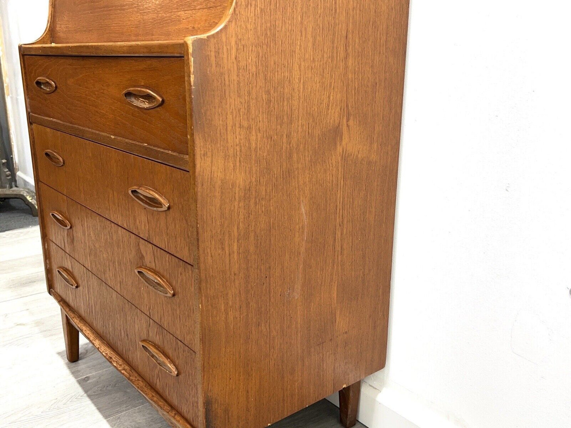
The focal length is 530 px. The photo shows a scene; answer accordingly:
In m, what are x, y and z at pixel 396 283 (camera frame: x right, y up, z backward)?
(0.24, -0.15, -1.17)

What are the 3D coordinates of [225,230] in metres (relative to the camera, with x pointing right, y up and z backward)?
(-0.10, -0.03, -0.85)

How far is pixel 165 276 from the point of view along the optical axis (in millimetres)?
950

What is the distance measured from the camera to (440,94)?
1005 millimetres

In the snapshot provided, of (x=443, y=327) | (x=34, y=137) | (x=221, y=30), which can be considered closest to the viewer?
(x=221, y=30)

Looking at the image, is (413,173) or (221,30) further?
(413,173)

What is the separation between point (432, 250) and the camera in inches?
42.4

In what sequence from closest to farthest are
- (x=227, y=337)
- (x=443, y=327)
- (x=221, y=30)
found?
(x=221, y=30), (x=227, y=337), (x=443, y=327)

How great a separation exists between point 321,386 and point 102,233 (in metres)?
0.56

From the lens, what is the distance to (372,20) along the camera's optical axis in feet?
3.12

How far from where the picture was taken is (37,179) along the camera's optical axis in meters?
1.44

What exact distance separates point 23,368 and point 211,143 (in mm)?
1134

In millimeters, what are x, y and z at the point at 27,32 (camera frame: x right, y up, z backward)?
(-1330, 932, -2742)

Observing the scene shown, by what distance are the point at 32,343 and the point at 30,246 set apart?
93 cm

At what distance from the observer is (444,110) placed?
100cm

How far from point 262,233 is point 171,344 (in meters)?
0.28

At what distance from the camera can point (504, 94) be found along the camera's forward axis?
90 centimetres

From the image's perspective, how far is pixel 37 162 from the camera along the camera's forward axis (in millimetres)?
1418

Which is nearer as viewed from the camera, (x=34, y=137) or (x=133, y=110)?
(x=133, y=110)

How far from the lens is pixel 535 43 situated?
0.84m

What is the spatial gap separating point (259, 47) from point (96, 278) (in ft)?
2.30

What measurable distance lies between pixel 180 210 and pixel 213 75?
22 centimetres

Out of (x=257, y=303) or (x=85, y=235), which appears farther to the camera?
(x=85, y=235)
